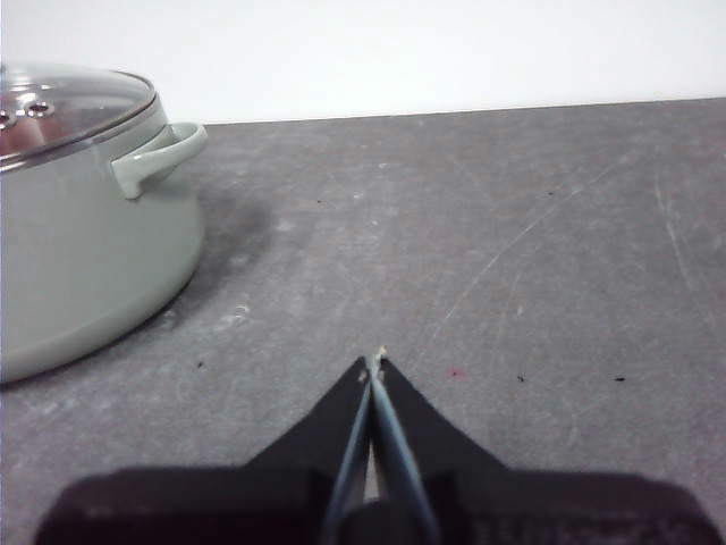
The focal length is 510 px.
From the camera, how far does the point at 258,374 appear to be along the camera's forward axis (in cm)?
31.4

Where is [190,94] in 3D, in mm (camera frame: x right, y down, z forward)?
(-270, -261, 762)

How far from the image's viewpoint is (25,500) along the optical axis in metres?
0.251

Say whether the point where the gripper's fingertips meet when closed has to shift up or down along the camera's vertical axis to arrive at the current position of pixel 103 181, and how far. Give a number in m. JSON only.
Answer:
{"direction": "up", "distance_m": 0.078}

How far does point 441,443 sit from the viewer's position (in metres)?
0.086

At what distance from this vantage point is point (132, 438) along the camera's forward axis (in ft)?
0.915

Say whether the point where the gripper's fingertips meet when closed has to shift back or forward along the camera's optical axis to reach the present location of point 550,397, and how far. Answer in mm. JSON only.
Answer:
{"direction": "forward", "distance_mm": 143}

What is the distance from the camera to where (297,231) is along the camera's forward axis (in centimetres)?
46.9

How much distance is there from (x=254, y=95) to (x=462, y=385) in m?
0.607

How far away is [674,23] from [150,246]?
65.9 centimetres

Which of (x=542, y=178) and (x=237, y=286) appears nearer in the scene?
(x=237, y=286)

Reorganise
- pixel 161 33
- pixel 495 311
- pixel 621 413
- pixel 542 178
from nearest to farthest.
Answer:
1. pixel 621 413
2. pixel 495 311
3. pixel 542 178
4. pixel 161 33

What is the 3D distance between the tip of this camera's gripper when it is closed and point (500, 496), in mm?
81

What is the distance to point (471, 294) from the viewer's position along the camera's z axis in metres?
0.361

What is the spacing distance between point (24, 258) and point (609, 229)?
15.90 inches

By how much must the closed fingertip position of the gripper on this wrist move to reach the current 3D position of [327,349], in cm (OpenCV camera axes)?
(-2.9, 2.4, 19.3)

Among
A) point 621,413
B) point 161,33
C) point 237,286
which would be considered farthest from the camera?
point 161,33

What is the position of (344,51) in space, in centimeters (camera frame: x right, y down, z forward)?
(-3.8, -29.9, 70.0)

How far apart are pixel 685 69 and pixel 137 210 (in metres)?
0.678

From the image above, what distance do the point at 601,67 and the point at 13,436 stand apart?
724 mm

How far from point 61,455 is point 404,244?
27.5cm

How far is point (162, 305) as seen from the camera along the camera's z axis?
362mm

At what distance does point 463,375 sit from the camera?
0.973 feet

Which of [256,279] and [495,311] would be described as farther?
[256,279]

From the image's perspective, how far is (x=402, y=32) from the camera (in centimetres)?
67.7

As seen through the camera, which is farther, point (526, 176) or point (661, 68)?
point (661, 68)

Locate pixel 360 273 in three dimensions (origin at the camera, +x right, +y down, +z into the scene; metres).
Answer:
(-0.009, 0.002, 0.399)
